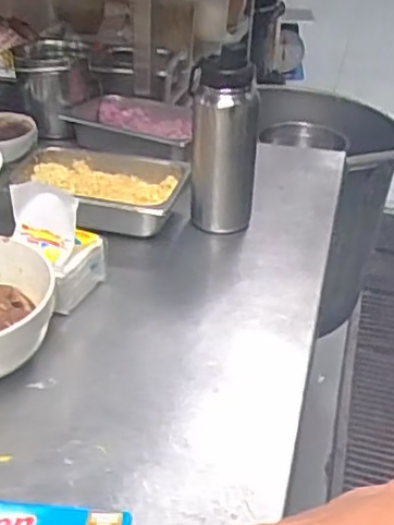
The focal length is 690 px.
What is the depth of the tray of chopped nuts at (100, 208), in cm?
105.9
